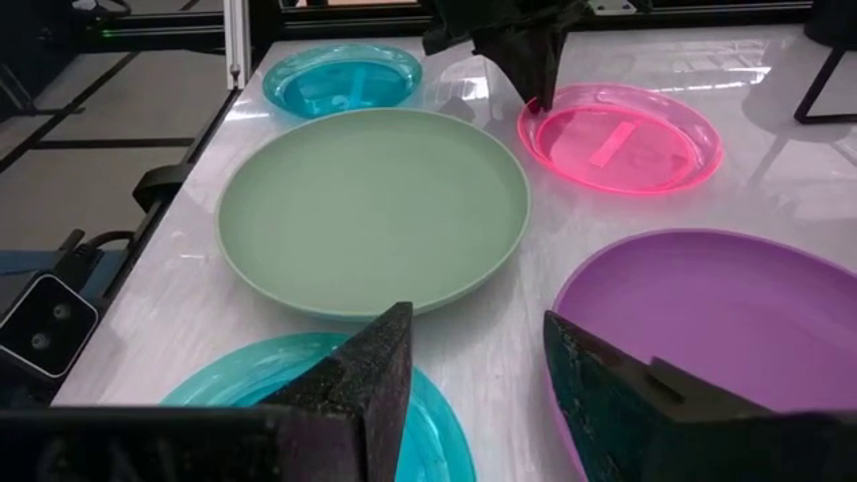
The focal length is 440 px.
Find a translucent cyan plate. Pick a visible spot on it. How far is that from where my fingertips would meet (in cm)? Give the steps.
Where the fingertips would meet: pixel (474, 317), depth: about 10.9 cm
Translucent cyan plate: pixel (328, 81), depth: about 44.1 cm
Ahead = object depth - fingertip depth = 44.1 - 10.9 = 33.2 cm
Right of the fingertips: about -11.5 cm
Down from the fingertips: about -18.3 cm
Straight-line distance = sqrt(ahead^2 + right^2 + down^2) = sqrt(33.2^2 + (-11.5)^2 + (-18.3)^2) = 39.6 cm
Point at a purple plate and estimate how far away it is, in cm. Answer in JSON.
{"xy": [718, 301], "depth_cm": 24.1}
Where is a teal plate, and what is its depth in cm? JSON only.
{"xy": [260, 367], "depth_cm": 21.5}
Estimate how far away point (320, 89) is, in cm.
43.4
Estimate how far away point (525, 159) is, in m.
0.339
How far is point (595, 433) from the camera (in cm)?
7.8
